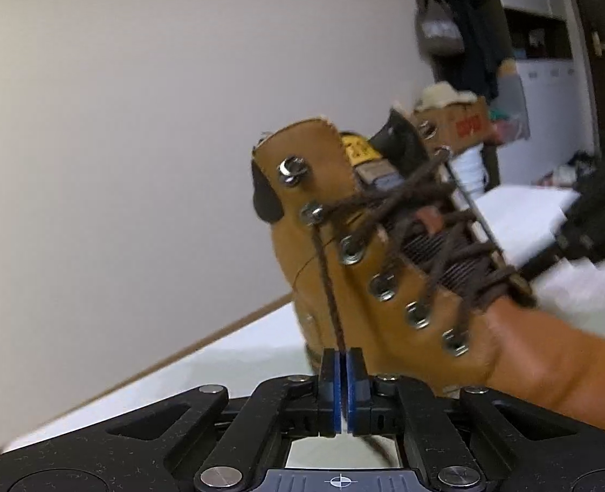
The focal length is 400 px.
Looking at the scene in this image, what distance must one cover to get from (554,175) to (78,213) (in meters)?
3.23

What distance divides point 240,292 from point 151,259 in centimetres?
46.3

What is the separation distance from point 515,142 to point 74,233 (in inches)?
104.66

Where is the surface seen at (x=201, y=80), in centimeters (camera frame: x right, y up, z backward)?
(-46.2, 74.0, -165.7)

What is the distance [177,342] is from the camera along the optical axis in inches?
68.81

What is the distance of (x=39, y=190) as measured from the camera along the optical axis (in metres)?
1.34

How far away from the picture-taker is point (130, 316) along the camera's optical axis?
1.62 metres

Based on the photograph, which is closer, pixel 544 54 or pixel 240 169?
pixel 240 169

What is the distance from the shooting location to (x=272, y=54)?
5.993 ft

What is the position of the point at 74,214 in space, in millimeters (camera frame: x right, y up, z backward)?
(-930, 135, -1434)

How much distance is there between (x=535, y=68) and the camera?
2535 mm

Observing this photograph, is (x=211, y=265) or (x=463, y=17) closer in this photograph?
(x=211, y=265)

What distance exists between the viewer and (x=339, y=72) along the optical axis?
2.05 meters

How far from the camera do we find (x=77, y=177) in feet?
4.66

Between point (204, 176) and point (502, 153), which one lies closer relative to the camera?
point (204, 176)

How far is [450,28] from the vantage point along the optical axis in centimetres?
228.2

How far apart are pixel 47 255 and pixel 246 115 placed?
42.48 inches

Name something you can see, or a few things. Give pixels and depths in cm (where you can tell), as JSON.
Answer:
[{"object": "cardboard box", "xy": [463, 122], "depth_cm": 212.8}, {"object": "tan leather boot", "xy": [393, 316]}, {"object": "white table", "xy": [210, 365], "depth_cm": 41.6}, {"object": "plain wall", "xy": [123, 95], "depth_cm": 147.6}, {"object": "dark brown lace", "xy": [328, 279]}]
